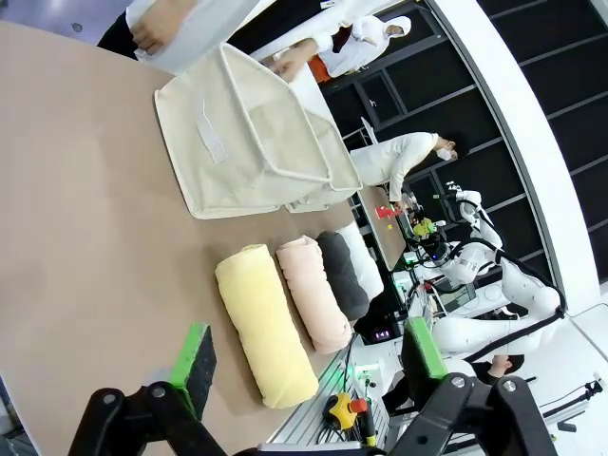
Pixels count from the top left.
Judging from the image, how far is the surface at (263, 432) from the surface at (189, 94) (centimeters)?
47.6 centimeters
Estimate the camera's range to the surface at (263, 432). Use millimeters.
402 millimeters
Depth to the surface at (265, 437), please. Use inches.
15.7 inches
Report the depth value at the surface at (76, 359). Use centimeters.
23.4 centimeters
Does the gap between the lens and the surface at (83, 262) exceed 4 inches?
Yes
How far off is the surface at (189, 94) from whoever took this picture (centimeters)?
44.4 centimeters
